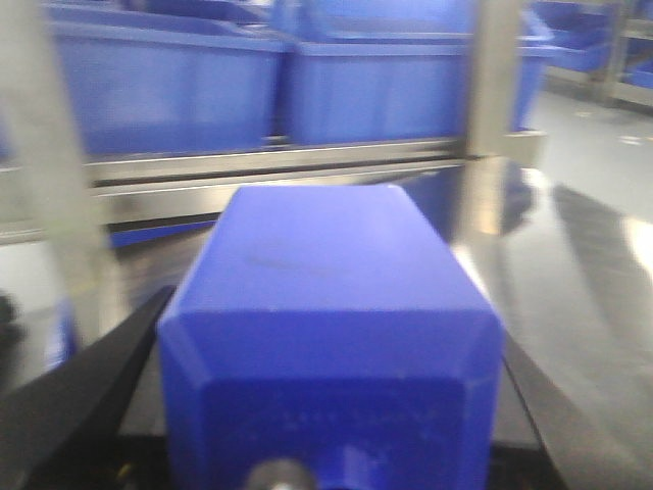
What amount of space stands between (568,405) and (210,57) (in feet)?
2.196

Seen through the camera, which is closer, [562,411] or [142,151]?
[562,411]

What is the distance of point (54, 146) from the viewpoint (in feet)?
1.634

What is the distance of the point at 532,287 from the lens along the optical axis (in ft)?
1.659

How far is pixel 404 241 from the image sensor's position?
9.1 centimetres

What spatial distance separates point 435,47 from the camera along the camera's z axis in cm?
74.3

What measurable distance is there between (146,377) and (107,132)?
0.626 meters

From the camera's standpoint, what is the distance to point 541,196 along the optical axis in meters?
0.708

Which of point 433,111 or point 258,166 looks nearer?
point 258,166

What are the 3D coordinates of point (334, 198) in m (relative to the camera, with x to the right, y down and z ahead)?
(0.004, -0.005, 0.113)

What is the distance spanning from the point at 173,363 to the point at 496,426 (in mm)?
48

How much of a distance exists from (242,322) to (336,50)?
2.337 ft

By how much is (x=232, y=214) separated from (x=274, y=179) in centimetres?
58.1

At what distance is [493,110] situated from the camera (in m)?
0.790

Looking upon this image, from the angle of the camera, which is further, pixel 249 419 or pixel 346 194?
pixel 346 194

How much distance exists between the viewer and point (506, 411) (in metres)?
0.079

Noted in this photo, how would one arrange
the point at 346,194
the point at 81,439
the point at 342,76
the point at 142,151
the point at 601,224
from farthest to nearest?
the point at 342,76
the point at 142,151
the point at 601,224
the point at 346,194
the point at 81,439

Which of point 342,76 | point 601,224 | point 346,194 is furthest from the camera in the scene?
point 342,76

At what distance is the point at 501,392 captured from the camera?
0.275ft

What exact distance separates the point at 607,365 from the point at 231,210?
0.411 meters

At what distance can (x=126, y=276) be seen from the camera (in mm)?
521

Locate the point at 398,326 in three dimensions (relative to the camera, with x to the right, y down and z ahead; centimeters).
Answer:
(1.1, 1.4, 6.8)

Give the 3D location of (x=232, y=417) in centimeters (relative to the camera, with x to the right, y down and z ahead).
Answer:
(-1.1, 2.6, 6.7)
